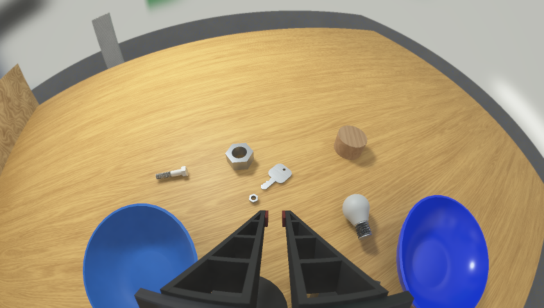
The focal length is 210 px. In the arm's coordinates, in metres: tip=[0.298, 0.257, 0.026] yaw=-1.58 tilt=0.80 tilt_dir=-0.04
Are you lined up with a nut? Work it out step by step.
Nut: pixel (253, 196)
Where the gripper would land, going straight down: (273, 236)
Gap right in the image ≈ -0.024 m
Gap up in the image ≈ 0.048 m
Image right, in the arm's axes = (cos(yaw), sin(yaw)) = (cos(-1.58), sin(-1.58)) = (-0.009, -1.000)
Image up, in the arm's axes = (-sin(yaw), cos(yaw)) = (1.000, -0.009)
Move = gap right × image right + gap up × image up = -0.024 × (-0.009, -1.000) + 0.048 × (1.000, -0.009) = (0.048, 0.024) m
Target = tip + move = (0.298, 0.257) + (0.048, 0.024) = (0.346, 0.281) m
Distance to move = √(0.048² + 0.024²) = 0.054 m
Lined up (within 0.02 m)? 0.054 ≥ 0.02, so no
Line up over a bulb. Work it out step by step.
Bulb: pixel (358, 214)
Where the gripper would land, going straight down: (273, 236)
Gap right in the image ≈ 0.090 m
Gap up in the image ≈ 0.013 m
Image right, in the arm's axes = (cos(yaw), sin(yaw)) = (cos(-1.58), sin(-1.58)) = (-0.009, -1.000)
Image up, in the arm's axes = (-sin(yaw), cos(yaw)) = (1.000, -0.009)
Move = gap right × image right + gap up × image up = 0.090 × (-0.009, -1.000) + 0.013 × (1.000, -0.009) = (0.012, -0.090) m
Target = tip + move = (0.298, 0.257) + (0.012, -0.090) = (0.310, 0.167) m
Distance to move = √(0.012² + (-0.090)²) = 0.091 m
Lined up before the move (within 0.02 m)? 0.091 ≥ 0.02, so no
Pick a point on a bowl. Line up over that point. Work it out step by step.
Bowl: pixel (135, 254)
Where the gripper would land, going straight down: (273, 236)
Gap right in the image ≈ -0.158 m
Gap up in the image ≈ -0.042 m
Image right, in the arm's axes = (cos(yaw), sin(yaw)) = (cos(-1.58), sin(-1.58)) = (-0.009, -1.000)
Image up, in the arm's axes = (-sin(yaw), cos(yaw)) = (1.000, -0.009)
Move = gap right × image right + gap up × image up = -0.158 × (-0.009, -1.000) + (-0.042) × (1.000, -0.009) = (-0.041, 0.158) m
Target = tip + move = (0.298, 0.257) + (-0.041, 0.158) = (0.257, 0.415) m
Distance to move = √((-0.041)² + 0.158²) = 0.163 m
Lined up before the move (within 0.02 m)? 0.163 ≥ 0.02, so no
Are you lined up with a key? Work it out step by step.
Key: pixel (277, 175)
Where the gripper would land, going straight down: (273, 236)
Gap right in the image ≈ 0.004 m
Gap up in the image ≈ 0.078 m
Image right, in the arm's axes = (cos(yaw), sin(yaw)) = (cos(-1.58), sin(-1.58)) = (-0.009, -1.000)
Image up, in the arm's axes = (-sin(yaw), cos(yaw)) = (1.000, -0.009)
Move = gap right × image right + gap up × image up = 0.004 × (-0.009, -1.000) + 0.078 × (1.000, -0.009) = (0.078, -0.005) m
Target = tip + move = (0.298, 0.257) + (0.078, -0.005) = (0.376, 0.252) m
Distance to move = √(0.078² + (-0.005)²) = 0.078 m
Lined up (within 0.02 m)? 0.078 ≥ 0.02, so no
